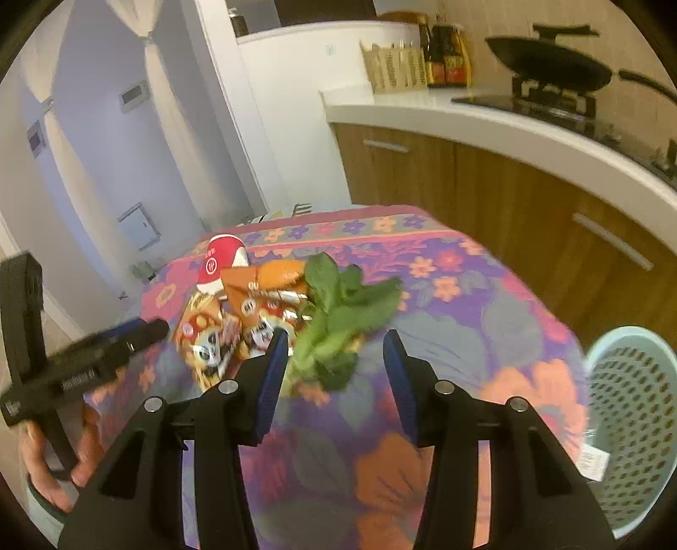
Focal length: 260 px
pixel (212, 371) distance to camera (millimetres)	199
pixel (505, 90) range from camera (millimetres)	579
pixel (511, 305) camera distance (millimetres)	188
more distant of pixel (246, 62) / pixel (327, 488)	pixel (246, 62)
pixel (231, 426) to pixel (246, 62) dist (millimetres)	685
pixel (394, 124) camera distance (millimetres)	450
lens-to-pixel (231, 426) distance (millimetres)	60
